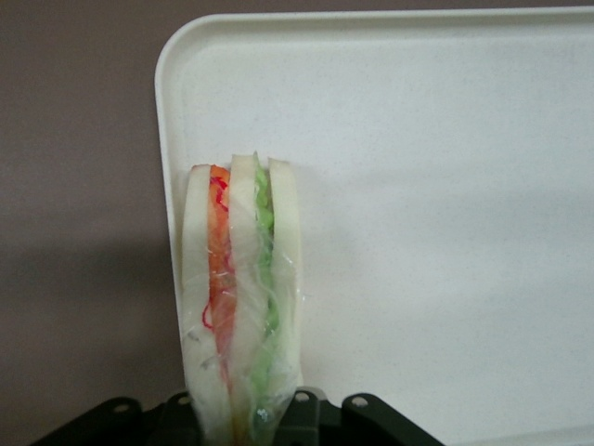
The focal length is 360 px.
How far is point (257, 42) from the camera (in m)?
0.192
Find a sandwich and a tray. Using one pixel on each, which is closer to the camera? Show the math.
Sandwich: pixel (244, 298), depth ≈ 12.9 cm
Tray: pixel (436, 139), depth ≈ 20.6 cm
Comparison: 12.9 < 20.6
Answer: sandwich
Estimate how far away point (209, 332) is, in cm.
12.3
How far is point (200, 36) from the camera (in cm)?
18.5
